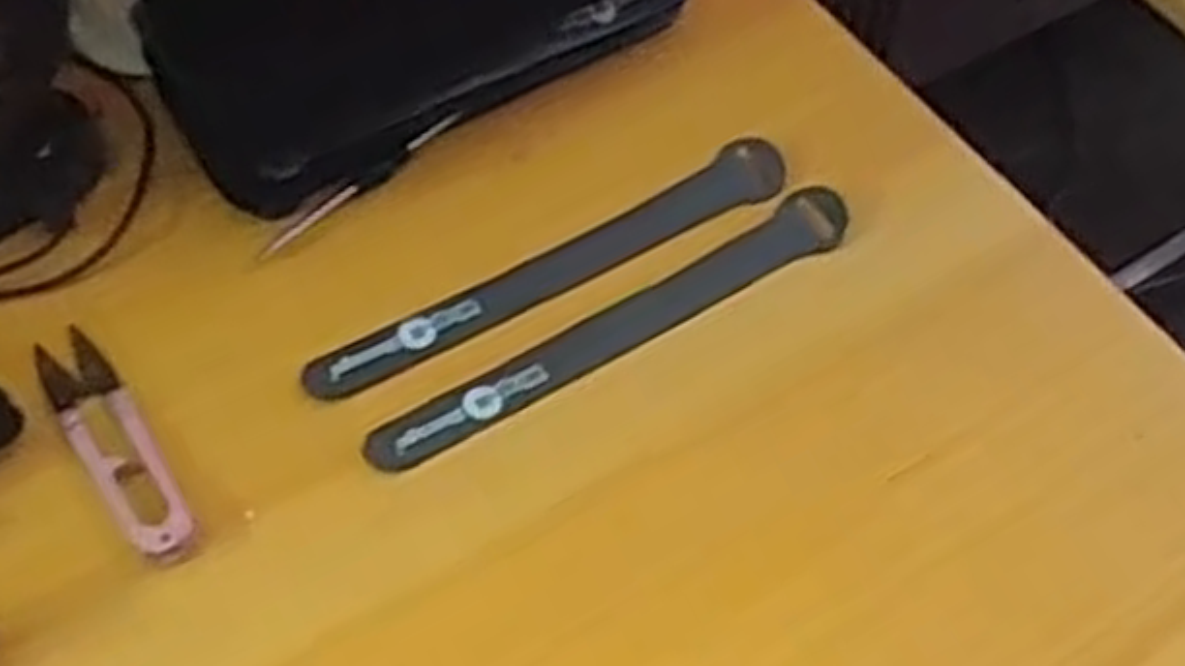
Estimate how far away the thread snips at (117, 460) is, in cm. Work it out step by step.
Edge pixels: (41, 345), (172, 563)
Actual span ≈ 8.4 cm
Apparent span = sqrt((172 - 41)^2 + (563 - 345)^2) = 254 px
Focal length ≈ 1360 px
Distance from the camera = focal length * actual span / apparent span = 1360 * 8.4 / 254 = 45.0 cm
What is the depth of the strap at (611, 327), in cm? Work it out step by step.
Edge pixels: (364, 455), (846, 202)
Actual span ≈ 19.4 cm
Apparent span = sqrt((846 - 364)^2 + (455 - 202)^2) = 544 px
Distance from the camera = focal length * actual span / apparent span = 1360 * 19.4 / 544 = 48.5 cm
